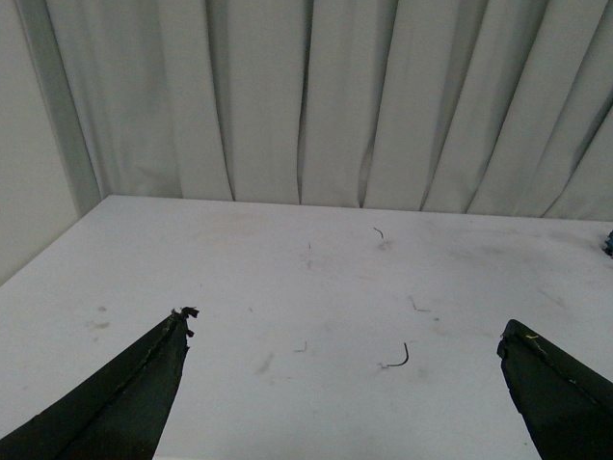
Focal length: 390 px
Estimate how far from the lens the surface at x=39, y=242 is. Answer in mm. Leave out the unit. 575
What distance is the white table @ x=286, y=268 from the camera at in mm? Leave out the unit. 555
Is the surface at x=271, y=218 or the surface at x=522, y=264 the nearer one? surface at x=522, y=264
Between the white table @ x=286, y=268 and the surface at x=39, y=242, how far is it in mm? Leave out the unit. 376
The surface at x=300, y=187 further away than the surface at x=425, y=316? Yes
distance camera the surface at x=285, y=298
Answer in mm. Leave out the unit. 499
